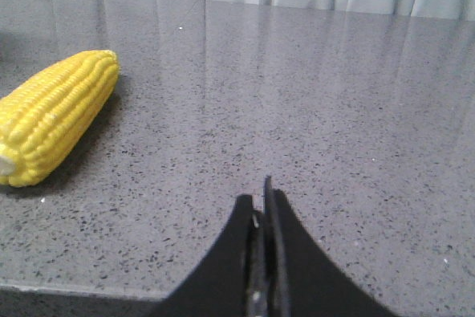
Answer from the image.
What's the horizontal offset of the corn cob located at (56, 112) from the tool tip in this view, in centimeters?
12.5 to the left

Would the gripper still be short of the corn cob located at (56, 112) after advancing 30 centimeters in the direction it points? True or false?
false

